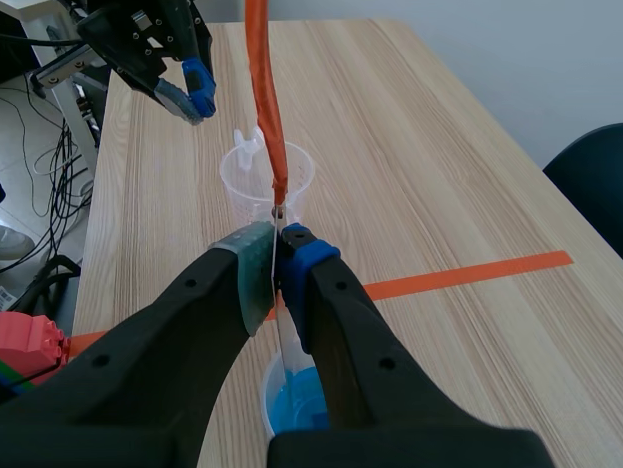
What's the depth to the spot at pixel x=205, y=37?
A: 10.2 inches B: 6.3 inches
A
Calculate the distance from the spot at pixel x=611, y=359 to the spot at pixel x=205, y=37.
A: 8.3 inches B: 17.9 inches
B
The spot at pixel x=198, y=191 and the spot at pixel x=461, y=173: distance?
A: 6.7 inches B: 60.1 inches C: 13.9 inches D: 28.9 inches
C
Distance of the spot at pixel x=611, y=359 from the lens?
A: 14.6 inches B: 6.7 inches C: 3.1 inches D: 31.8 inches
A
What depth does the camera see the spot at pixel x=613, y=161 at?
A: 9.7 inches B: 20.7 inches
B
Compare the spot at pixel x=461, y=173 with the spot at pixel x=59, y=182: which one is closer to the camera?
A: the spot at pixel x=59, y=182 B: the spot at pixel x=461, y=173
B
